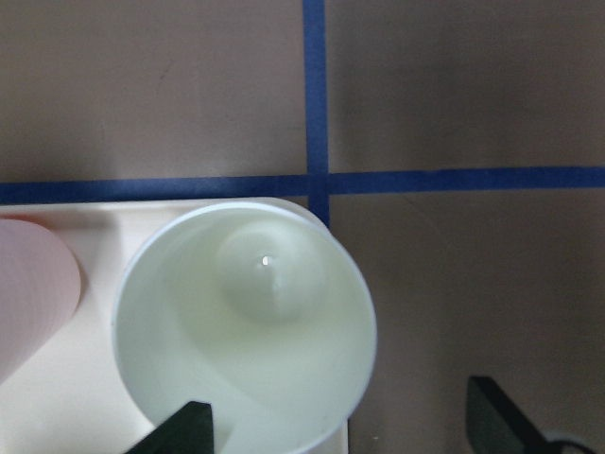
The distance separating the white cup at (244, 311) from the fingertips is 6.2 centimetres.
